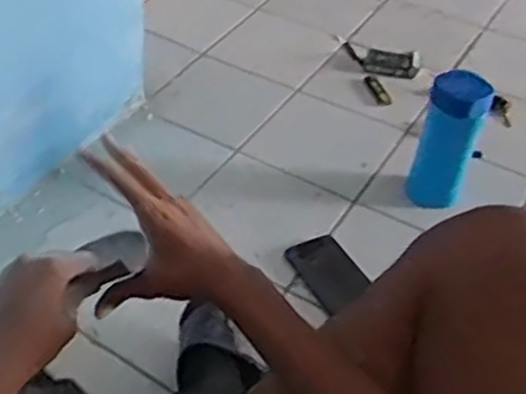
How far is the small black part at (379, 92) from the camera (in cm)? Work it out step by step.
Opposite edges: (367, 75), (387, 105)
Actual size: about 6.3 cm
Size in the image = sqrt((387 - 367)^2 + (105 - 75)^2) = 36 px
Focal length: about 710 px
Distance from the camera = focal length * actual size / size in the image = 710 * 6.3 / 36 = 124.2 cm
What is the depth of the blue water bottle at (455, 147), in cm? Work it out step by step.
Opposite edges: (467, 70), (429, 208)
Actual size: about 20.0 cm
Size in the image = sqrt((467 - 429)^2 + (208 - 70)^2) = 143 px
Distance from the camera = focal length * actual size / size in the image = 710 * 20.0 / 143 = 99.3 cm
